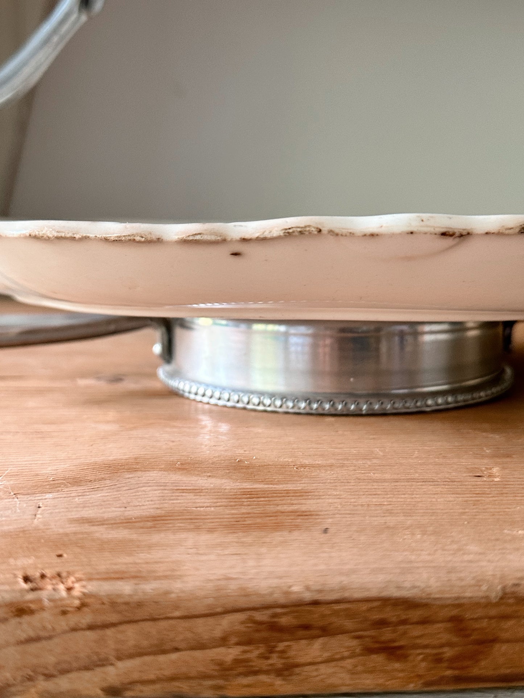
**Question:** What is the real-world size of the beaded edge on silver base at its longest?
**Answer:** 10.2 centimetres.

